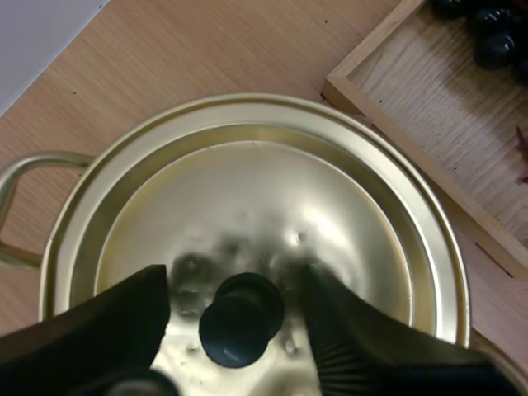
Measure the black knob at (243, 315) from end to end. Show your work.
Real size ≈ 3.3 cm
Endpoints: (213, 361), (267, 280)
Apparent size = √((267 − 213)² + (361 − 280)²) = 97 px
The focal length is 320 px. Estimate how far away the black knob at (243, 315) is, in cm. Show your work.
Distance from the camera = focal length × real size ÷ apparent size = 320 × 3.3 ÷ 97 = 10.9 cm
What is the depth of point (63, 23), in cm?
21.1
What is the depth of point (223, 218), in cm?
13.0
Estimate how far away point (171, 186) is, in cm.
13.6
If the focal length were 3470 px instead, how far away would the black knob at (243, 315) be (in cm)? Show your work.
Distance from the camera = focal length × real size ÷ apparent size = 3470 × 3.3 ÷ 97 = 118.1 cm
